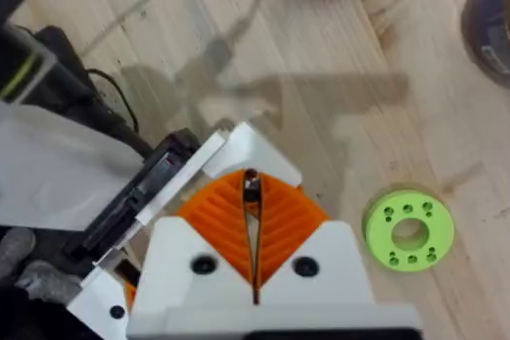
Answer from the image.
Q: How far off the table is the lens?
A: The camera is at 0.387 m.
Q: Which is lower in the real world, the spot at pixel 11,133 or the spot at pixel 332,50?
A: The spot at pixel 332,50 is lower.
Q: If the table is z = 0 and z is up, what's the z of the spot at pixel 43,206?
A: Its height is 0.230 m.
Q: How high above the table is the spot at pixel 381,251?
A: It's 0.020 m up.
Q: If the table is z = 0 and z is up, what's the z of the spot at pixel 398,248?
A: Its height is 0.021 m.
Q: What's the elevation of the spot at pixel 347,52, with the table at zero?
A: Its height is 0.000 m.
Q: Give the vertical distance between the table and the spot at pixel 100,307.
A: It's 0.188 m up.
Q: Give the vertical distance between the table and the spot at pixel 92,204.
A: It's 0.205 m up.
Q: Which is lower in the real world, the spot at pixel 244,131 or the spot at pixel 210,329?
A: It's the spot at pixel 244,131.
